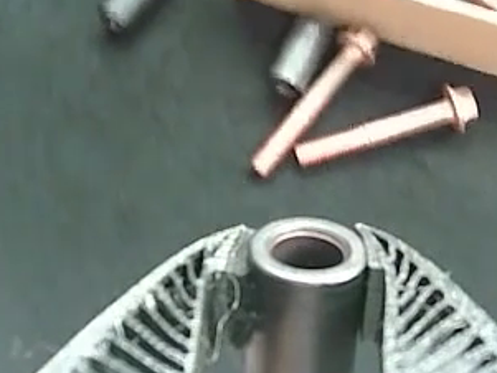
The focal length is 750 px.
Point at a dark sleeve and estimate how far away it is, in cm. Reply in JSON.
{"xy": [302, 344], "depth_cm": 11.8}
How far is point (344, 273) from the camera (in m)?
0.12
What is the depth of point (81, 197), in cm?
32.5
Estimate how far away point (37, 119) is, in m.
0.34
